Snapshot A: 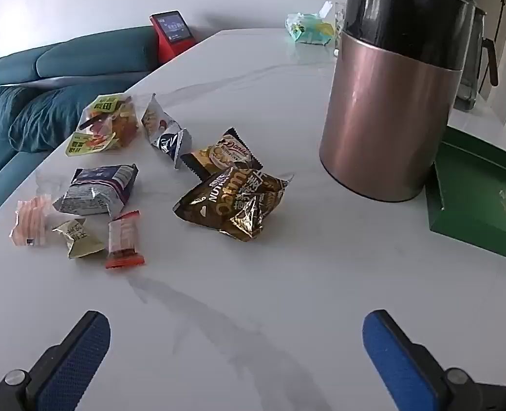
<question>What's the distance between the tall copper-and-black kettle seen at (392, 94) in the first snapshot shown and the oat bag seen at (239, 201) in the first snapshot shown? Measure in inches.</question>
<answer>It's about 6.8 inches.</answer>
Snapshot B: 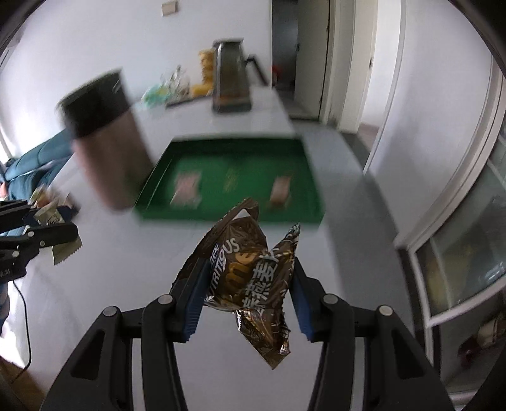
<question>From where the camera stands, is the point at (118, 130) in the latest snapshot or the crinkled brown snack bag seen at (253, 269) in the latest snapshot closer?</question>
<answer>Looks like the crinkled brown snack bag seen at (253, 269) in the latest snapshot.</answer>
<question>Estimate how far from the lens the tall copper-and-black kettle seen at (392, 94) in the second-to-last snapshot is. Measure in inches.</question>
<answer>I'd say 9.4 inches.</answer>
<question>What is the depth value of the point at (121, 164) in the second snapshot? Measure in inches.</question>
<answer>Approximately 10.6 inches.</answer>
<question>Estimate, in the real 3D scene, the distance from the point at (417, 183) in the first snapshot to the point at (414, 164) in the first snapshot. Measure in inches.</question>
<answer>1.3 inches or so.</answer>
